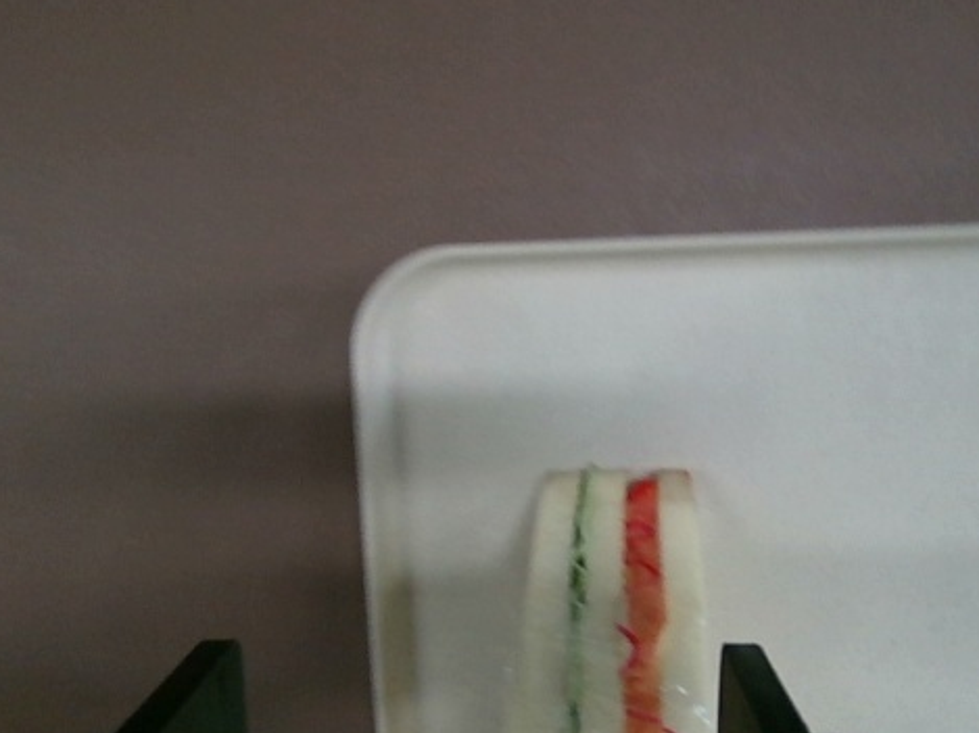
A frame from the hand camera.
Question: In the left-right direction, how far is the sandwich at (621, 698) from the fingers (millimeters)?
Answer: In the left-right direction, the sandwich at (621, 698) is displaced from the claw by 32 mm to the right.

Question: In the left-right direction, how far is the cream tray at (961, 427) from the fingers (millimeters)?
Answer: In the left-right direction, the cream tray at (961, 427) is displaced from the claw by 148 mm to the right.

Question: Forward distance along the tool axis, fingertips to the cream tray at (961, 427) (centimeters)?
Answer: The gripper's remaining advance to be level with the cream tray at (961, 427) is 10.6 cm.

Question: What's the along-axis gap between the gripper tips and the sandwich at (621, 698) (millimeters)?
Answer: The forward offset of the sandwich at (621, 698) from the gripper's fingertips along the approach axis is 51 mm.

